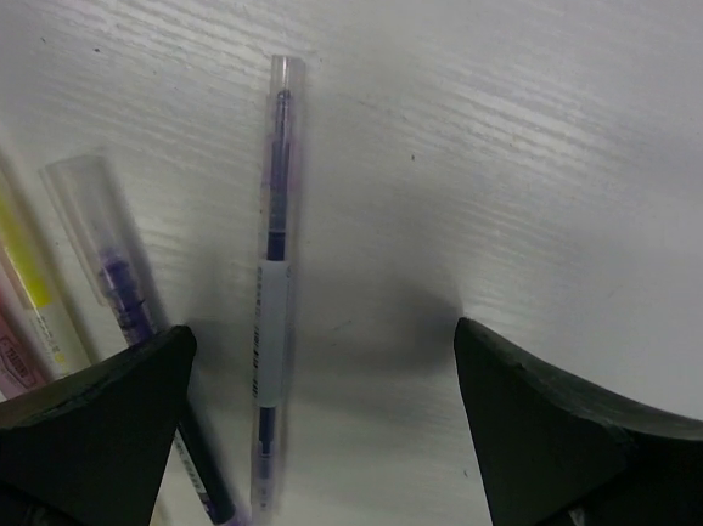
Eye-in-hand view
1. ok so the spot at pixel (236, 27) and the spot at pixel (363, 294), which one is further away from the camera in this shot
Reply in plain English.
That's the spot at pixel (363, 294).
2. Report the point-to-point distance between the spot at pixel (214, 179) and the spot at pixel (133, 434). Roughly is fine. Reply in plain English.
Best guess: 7cm.
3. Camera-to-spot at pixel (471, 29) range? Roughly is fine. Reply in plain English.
The depth is 12cm.
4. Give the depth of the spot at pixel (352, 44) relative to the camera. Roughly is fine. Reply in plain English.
It's roughly 12cm from the lens.
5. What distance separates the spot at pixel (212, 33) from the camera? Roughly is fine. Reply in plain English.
That's 12cm.
